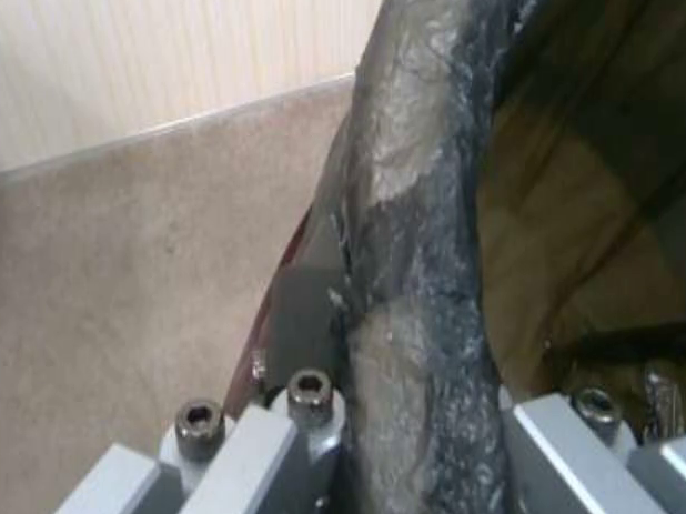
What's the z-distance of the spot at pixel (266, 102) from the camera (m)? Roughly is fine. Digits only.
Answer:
0.90
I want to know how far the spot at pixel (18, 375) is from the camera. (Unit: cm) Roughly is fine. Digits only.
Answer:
62
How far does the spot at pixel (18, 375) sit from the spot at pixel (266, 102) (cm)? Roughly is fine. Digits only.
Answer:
49
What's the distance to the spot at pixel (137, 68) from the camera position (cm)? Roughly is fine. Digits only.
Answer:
79
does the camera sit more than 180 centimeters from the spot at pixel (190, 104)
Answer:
nope
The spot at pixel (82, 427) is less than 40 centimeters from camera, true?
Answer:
nope
